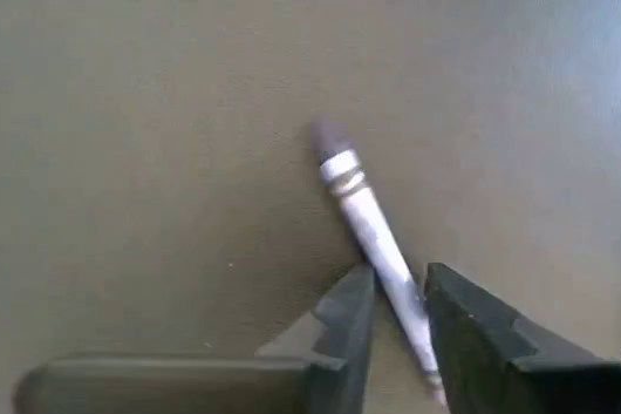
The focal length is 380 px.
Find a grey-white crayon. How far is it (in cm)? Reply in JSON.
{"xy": [341, 171], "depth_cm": 10.0}
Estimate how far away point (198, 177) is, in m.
0.09
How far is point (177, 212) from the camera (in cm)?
9.3
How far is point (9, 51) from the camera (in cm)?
8.7
